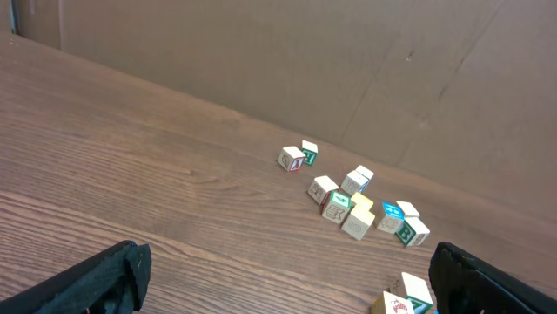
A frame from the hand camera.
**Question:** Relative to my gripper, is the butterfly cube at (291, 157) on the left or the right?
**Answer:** right

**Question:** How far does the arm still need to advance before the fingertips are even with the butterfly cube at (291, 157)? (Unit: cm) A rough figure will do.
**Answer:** about 35 cm

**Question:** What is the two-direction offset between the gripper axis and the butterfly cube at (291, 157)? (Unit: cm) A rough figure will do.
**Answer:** 2 cm to the right, 13 cm down

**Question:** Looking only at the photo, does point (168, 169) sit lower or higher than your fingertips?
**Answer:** higher

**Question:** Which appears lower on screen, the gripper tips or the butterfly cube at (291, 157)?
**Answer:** the gripper tips

